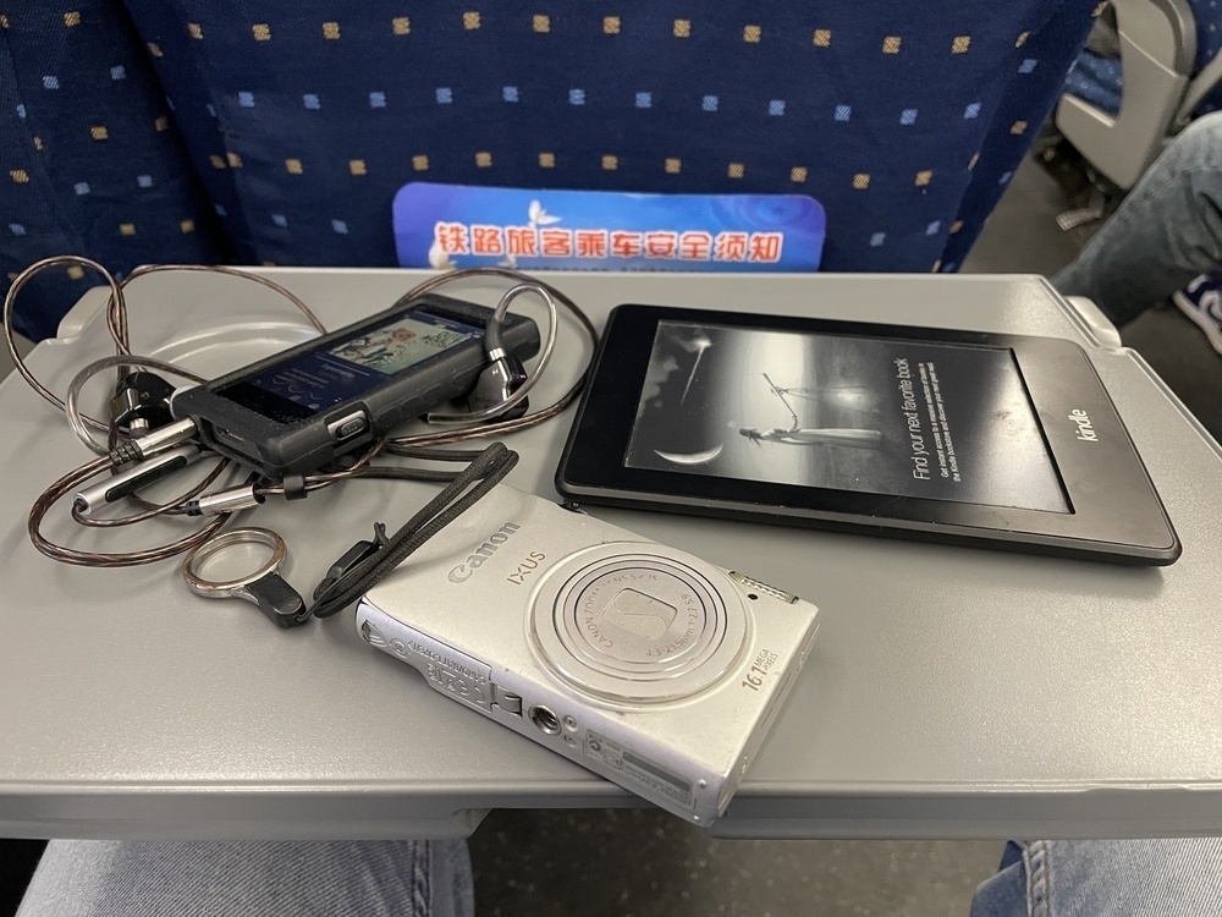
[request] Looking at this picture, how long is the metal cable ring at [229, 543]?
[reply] 2.7 cm.
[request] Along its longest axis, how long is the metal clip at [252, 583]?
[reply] 3.2 cm.
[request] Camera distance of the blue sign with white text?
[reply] 41.5 cm.
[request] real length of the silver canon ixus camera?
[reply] 9.1 cm.
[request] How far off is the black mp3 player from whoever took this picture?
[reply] 31.1 cm.
